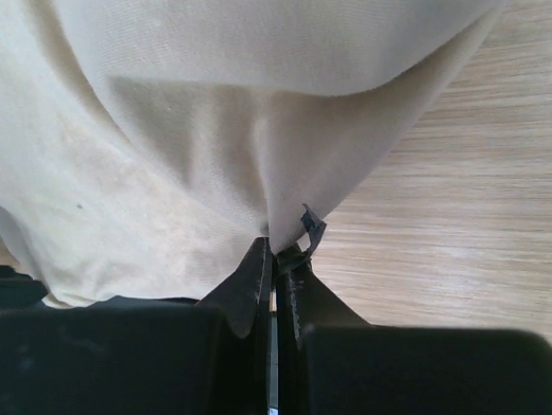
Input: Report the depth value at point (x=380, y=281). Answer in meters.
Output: 0.22 m
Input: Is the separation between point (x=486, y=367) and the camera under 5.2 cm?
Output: Yep
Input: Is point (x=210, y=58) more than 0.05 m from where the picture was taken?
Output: Yep
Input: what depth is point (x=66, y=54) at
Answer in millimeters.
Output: 161 mm
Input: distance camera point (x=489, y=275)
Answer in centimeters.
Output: 19 cm
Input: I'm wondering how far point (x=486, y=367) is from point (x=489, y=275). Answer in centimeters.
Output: 18 cm
